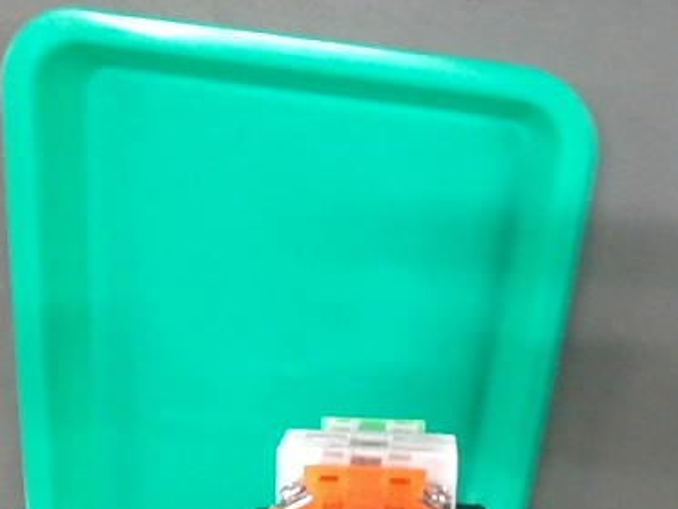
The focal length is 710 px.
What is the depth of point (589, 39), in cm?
32.4
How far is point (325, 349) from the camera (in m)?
0.376
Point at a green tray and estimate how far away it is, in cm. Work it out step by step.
Location: (276, 230)
Opposite edges: (16, 307), (552, 377)
Size in pixels = √((552 − 16)² + (377 − 307)²) = 541 px
Actual size ≈ 26.5 cm
Distance from the camera = focal length × actual size / size in pixels = 710 × 26.5 / 541 = 34.8 cm
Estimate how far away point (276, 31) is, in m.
0.327
